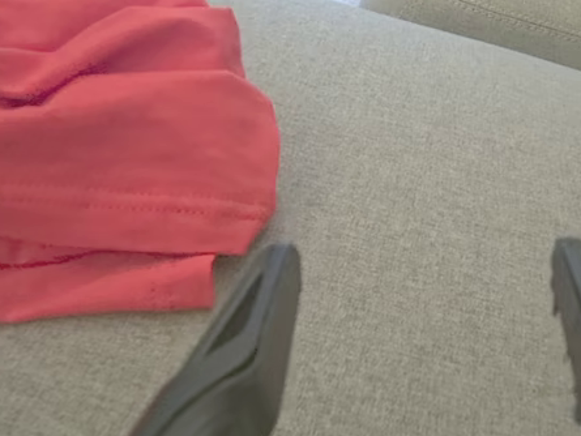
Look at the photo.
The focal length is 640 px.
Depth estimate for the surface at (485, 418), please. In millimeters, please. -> It's 182 millimeters away.
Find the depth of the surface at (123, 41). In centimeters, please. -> Estimated at 20.9 centimeters.
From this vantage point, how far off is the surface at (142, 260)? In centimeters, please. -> About 20.6 centimeters from the camera.
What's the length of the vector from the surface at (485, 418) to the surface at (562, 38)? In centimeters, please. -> Somewhere around 45.0 centimeters.
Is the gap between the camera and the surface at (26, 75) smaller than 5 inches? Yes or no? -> No.
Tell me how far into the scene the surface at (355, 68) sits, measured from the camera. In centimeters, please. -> 32.9 centimeters.
